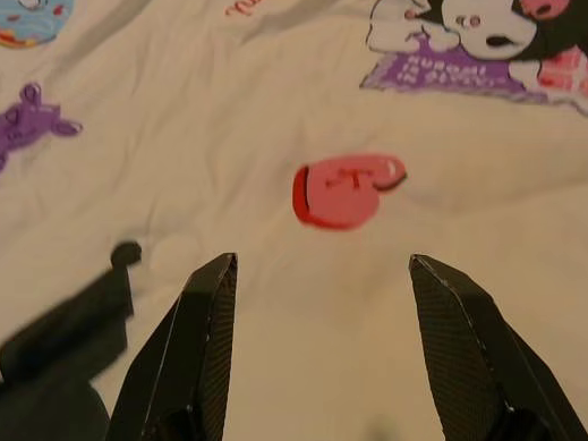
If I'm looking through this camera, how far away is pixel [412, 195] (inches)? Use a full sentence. In camera coordinates, pixel [412, 195] has a depth of 10.4 in.
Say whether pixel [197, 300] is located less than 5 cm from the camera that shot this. no
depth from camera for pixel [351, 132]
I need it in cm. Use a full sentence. Measured from the camera, pixel [351, 132] is 31.0 cm away.
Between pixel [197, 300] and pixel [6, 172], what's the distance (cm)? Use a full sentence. The real-world distance between pixel [197, 300] and pixel [6, 172] is approximately 31.3 cm.
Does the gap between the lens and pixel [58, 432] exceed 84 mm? yes
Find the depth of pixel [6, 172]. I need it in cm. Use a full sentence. Seen from the camera, pixel [6, 172] lies at a depth of 32.8 cm.
